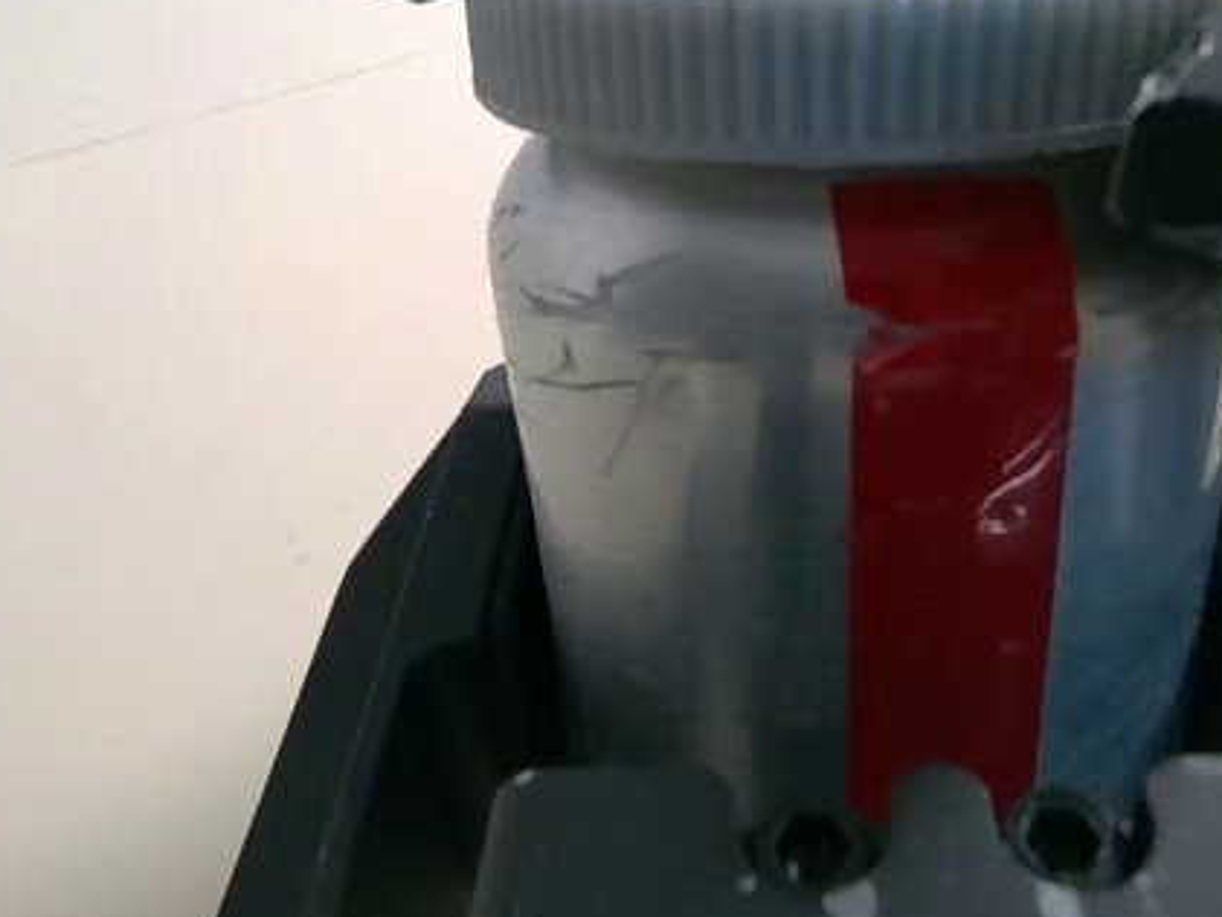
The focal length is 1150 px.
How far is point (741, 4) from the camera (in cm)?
6.4
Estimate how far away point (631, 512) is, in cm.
7.8
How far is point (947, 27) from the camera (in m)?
0.06
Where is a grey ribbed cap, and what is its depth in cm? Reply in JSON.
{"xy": [851, 36], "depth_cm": 6.4}
